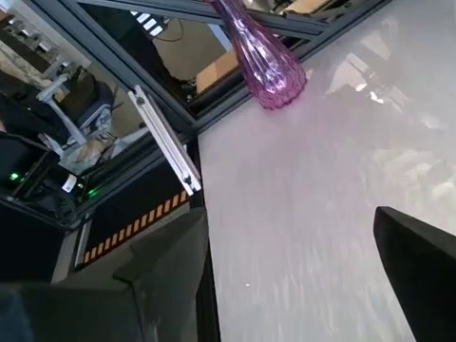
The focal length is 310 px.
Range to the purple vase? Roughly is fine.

35 centimeters

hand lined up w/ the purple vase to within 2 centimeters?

No

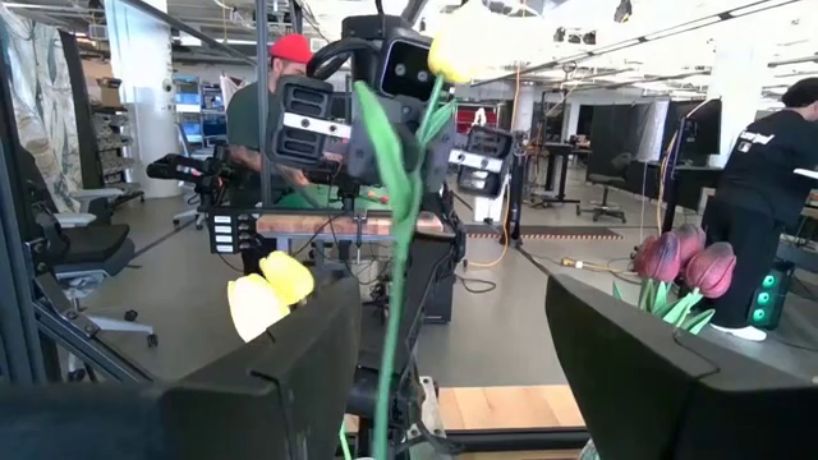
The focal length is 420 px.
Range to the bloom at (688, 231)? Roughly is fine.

38 centimeters

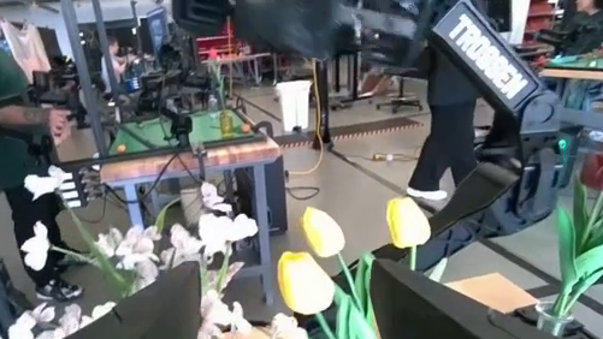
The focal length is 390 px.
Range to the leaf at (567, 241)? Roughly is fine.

40 centimeters

